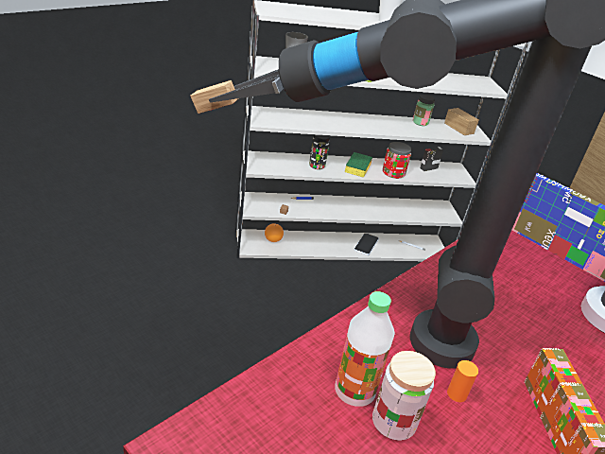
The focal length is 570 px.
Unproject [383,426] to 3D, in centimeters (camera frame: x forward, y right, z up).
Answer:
(82.8, 11.8, -29.1)

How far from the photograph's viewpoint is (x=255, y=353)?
5.940ft

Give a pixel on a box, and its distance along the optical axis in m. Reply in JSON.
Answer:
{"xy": [566, 407], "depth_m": 0.836}

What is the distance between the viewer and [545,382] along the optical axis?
89.6 cm

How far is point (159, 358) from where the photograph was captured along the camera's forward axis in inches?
68.66

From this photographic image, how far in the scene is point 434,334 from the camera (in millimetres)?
971

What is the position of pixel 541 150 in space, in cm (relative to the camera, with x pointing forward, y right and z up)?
(75.7, 32.0, 10.2)

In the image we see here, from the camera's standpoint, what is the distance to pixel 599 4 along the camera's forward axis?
629 mm

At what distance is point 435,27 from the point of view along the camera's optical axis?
64.5 centimetres

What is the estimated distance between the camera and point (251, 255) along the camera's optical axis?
7.205ft

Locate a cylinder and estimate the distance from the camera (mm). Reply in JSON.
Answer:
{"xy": [462, 381], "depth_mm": 885}

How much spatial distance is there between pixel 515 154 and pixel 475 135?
1.367 metres

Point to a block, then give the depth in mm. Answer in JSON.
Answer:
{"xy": [211, 93], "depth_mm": 832}

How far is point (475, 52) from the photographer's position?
686 mm

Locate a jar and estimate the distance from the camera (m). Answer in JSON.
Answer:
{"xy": [404, 394], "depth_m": 0.777}

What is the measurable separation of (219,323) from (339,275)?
0.522 m

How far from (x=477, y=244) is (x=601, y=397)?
37.5 centimetres

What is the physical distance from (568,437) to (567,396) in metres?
0.057
